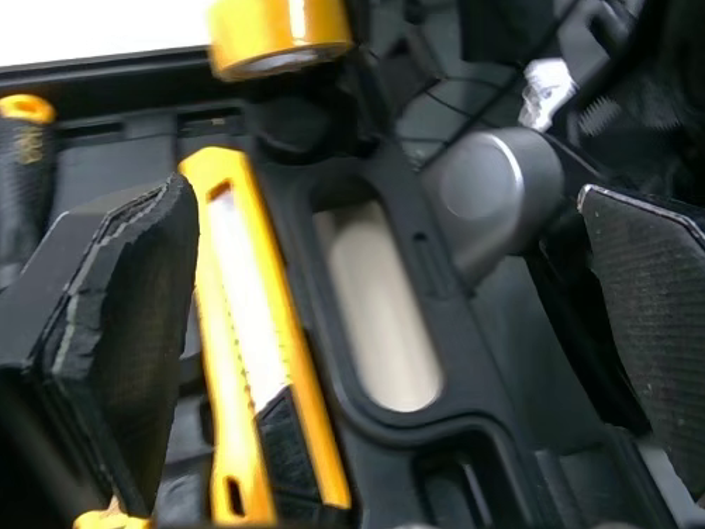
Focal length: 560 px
(1) How much more distant than the point at 277,469 is the point at 320,211?
Solution: 55 millimetres.
(2) In this picture, how far from the camera is the point at 102,460?
Solution: 64 millimetres.
(3) Looking at this photo, what's the depth of the point at 296,52?
Solution: 167 millimetres.
(4) Taking 50 millimetres as the threshold, is the point at 180,220 beyond it from the camera?
Solution: Yes.
(5) Distance, the point at 180,220 to the point at 277,469?
Solution: 93 millimetres.
(6) Is the point at 304,352 nearer the camera than the point at 386,256 is?
Solution: Yes.
(7) Give me the direct distance from the point at 320,211 to the point at 102,460.
Solution: 155 millimetres.
(8) How far apart, point to point, are the point at 386,256 and the point at 296,52?
Solution: 78 millimetres.
